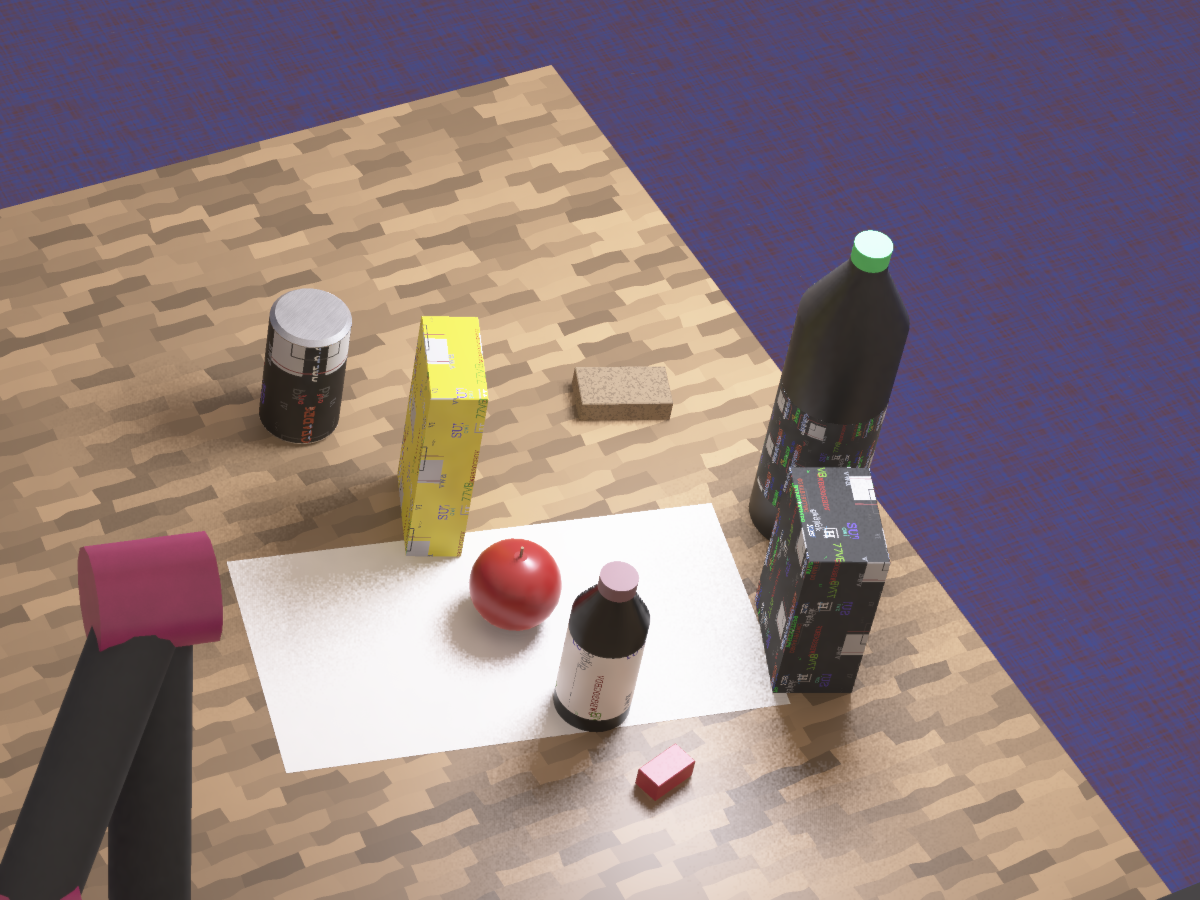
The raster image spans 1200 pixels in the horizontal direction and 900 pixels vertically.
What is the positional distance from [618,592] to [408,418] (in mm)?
283

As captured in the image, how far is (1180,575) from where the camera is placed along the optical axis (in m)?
4.340

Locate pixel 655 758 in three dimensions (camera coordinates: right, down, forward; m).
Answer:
(0.043, 0.237, 2.903)

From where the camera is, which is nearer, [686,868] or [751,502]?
[686,868]

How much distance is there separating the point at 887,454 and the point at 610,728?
1.518 metres

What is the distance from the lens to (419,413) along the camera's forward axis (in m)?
2.959

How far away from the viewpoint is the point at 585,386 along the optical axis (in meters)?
3.158

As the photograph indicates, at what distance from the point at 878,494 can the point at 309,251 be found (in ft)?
4.154

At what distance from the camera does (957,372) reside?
4.514 meters

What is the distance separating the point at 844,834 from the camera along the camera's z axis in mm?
2903

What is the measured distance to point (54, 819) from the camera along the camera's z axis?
7.773 feet

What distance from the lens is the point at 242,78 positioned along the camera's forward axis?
4.687m

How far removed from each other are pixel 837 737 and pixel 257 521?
495 mm

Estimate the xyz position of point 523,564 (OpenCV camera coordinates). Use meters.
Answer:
(-0.060, 0.089, 2.953)

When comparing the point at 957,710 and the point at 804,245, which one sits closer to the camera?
the point at 957,710

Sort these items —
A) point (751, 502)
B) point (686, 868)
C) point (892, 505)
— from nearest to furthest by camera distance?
point (686, 868) → point (751, 502) → point (892, 505)

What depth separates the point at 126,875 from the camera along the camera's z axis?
250.6cm
